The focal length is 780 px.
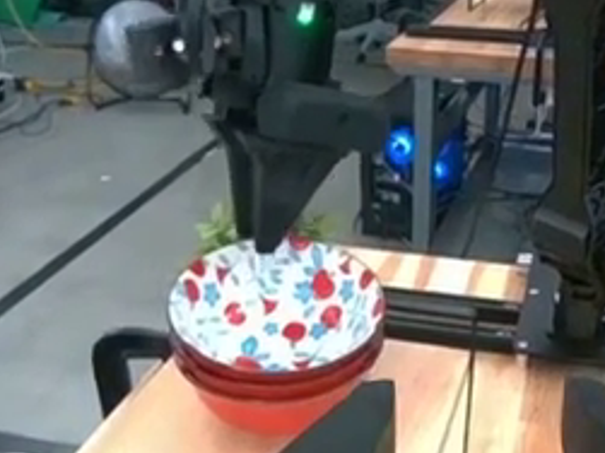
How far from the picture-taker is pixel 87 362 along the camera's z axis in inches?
88.96

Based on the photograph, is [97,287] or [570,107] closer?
[570,107]

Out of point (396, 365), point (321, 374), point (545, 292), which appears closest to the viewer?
point (321, 374)

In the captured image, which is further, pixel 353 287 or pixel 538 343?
pixel 538 343

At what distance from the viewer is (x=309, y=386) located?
0.400 metres

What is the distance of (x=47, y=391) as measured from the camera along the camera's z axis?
2145 millimetres

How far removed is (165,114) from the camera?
4281 millimetres

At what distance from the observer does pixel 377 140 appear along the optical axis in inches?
16.05

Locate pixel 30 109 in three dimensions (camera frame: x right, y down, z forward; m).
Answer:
(-1.418, -0.609, 4.423)

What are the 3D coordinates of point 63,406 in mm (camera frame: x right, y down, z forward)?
(-606, 465, 2083)

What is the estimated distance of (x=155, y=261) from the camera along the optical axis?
9.160ft

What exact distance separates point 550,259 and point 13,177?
3237 millimetres

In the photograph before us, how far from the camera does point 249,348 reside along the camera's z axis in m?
0.479

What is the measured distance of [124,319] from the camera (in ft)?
8.042

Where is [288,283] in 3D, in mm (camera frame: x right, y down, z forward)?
(-8, 36, 491)

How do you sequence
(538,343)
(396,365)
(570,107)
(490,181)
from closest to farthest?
(396,365) < (570,107) < (538,343) < (490,181)

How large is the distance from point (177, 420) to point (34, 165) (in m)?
3.415

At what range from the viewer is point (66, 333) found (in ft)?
7.886

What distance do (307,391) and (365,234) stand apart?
249.2 cm

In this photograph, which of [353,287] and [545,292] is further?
[545,292]

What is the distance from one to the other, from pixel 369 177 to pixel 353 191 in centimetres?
44.6

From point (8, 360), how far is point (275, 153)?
81.20 inches

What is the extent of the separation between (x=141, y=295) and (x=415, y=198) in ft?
3.116
